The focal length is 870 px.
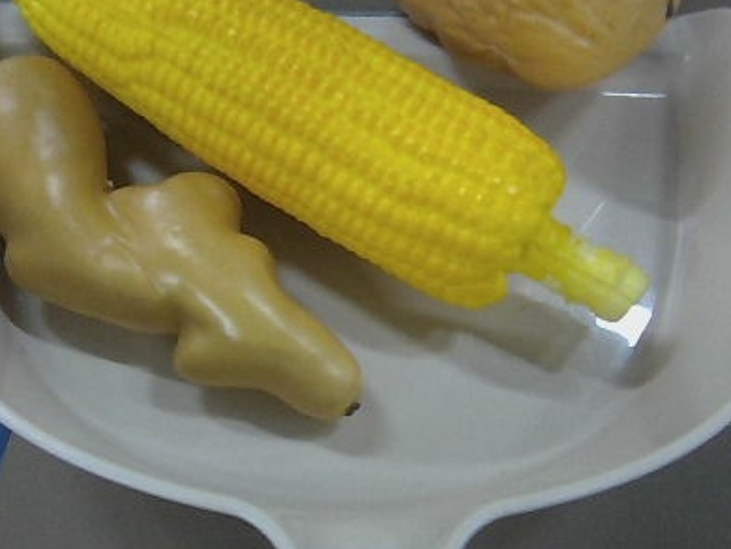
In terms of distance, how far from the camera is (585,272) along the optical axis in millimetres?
220

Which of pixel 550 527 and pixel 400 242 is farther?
pixel 550 527

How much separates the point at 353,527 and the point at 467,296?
0.246 ft

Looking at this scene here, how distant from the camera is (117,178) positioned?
0.24 m

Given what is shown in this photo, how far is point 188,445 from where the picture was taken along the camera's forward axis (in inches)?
8.54

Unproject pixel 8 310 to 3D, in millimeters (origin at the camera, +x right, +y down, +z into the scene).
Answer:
(-94, 9, 225)

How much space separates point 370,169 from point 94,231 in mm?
68

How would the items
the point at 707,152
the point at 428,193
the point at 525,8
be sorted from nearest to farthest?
1. the point at 428,193
2. the point at 525,8
3. the point at 707,152

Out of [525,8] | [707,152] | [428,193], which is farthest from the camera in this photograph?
[707,152]

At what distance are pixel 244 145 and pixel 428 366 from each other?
75 mm

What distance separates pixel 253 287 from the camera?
211 mm

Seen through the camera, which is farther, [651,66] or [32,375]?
[651,66]

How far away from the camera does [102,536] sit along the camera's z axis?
0.23 metres

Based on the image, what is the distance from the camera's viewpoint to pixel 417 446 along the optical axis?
22.5cm

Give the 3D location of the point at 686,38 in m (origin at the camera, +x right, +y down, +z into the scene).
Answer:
(0.093, -0.068, 0.265)

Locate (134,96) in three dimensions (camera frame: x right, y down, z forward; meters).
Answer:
(-0.059, -0.045, 0.224)

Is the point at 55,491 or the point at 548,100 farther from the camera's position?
the point at 548,100

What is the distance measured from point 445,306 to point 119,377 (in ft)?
0.29

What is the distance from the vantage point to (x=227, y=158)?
21.8cm

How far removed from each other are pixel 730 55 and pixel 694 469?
116 millimetres

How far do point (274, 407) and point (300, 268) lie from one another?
1.57 inches

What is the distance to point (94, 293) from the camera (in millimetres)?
210

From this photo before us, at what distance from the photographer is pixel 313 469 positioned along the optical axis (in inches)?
8.62
